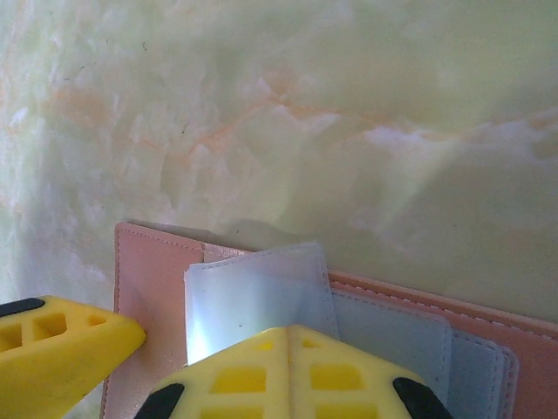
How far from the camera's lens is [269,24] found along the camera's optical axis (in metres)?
0.10

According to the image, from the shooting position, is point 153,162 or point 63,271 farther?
point 63,271

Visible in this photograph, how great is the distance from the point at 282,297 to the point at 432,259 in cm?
4.2

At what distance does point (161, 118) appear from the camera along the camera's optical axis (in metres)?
0.13

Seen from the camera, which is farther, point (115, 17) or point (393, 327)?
point (115, 17)

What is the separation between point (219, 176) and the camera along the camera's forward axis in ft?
0.38

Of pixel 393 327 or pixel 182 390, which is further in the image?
pixel 393 327

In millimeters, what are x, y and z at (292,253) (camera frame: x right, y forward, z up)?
(3, 98, -12)

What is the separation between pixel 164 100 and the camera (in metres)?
0.13

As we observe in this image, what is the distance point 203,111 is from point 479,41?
84 millimetres

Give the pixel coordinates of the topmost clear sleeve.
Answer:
(254, 292)

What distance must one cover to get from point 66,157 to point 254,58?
12.9 cm

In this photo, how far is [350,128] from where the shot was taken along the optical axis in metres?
0.09

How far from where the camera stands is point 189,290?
0.380ft

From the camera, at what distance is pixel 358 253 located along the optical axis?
0.290ft

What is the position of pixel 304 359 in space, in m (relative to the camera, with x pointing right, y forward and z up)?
(0.005, 0.072, -0.032)

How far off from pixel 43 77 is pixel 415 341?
0.23 metres

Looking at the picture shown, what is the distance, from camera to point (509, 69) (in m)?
0.07
